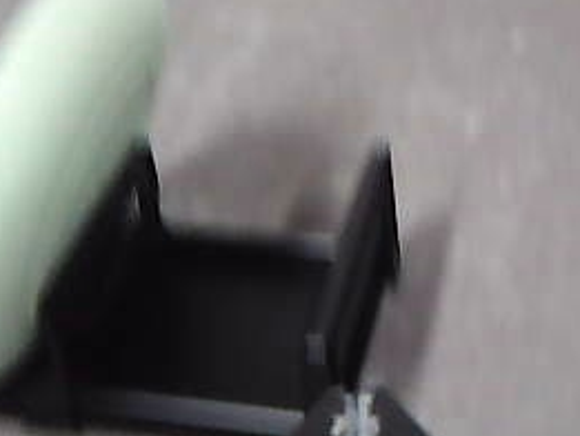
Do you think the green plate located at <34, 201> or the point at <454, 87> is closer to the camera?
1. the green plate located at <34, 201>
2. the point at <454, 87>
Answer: 1
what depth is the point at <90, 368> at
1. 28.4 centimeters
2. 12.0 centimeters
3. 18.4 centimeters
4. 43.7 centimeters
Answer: 4
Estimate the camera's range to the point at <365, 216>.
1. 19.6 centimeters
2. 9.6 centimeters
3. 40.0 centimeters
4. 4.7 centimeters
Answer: 3
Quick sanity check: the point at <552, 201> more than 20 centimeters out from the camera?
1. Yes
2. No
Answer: 1
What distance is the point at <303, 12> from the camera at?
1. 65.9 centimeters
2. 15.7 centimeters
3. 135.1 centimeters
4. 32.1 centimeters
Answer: 1
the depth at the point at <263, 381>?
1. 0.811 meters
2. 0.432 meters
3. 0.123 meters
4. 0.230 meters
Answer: 2
